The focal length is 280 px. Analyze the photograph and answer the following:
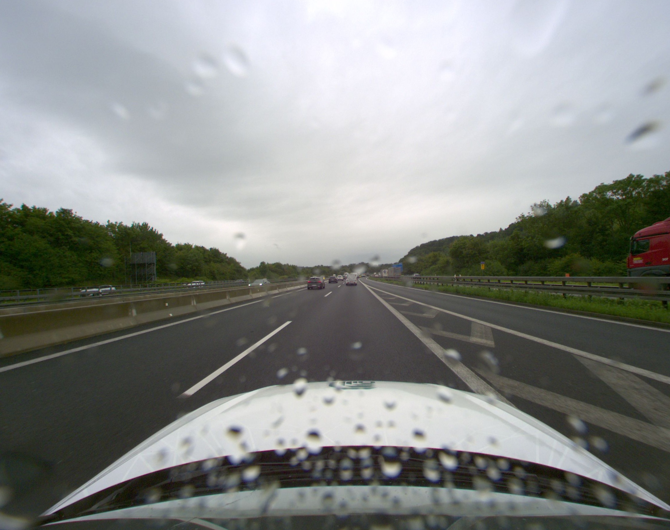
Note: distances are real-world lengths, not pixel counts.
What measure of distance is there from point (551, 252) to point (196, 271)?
87.8m

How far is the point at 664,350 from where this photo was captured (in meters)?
5.10

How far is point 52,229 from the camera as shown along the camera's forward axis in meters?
49.4

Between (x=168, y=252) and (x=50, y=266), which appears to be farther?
(x=168, y=252)

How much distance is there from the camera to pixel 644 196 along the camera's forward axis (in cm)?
5982

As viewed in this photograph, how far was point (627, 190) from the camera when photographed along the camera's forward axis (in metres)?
52.5

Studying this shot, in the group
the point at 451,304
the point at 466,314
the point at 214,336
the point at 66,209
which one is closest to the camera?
the point at 214,336

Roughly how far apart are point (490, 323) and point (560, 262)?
55.5m

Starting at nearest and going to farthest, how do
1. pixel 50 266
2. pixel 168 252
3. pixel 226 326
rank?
pixel 226 326
pixel 50 266
pixel 168 252

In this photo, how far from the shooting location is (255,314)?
11.7 m

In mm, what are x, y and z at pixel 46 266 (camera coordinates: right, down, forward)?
(-40706, 240, 42189)

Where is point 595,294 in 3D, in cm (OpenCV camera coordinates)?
(1034, 117, 1069)

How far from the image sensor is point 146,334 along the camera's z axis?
8.03m

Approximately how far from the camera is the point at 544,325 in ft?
25.6

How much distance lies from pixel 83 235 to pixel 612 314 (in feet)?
224

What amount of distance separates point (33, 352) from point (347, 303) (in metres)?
11.6

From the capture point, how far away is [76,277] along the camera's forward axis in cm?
4640

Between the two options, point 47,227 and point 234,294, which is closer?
point 234,294

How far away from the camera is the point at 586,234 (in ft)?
191

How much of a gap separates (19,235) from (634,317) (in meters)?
64.4

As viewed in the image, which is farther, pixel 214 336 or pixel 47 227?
pixel 47 227

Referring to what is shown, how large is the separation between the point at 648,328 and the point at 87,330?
14763mm

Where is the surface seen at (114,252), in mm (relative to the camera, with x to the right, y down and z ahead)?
(-39298, -2123, 52850)
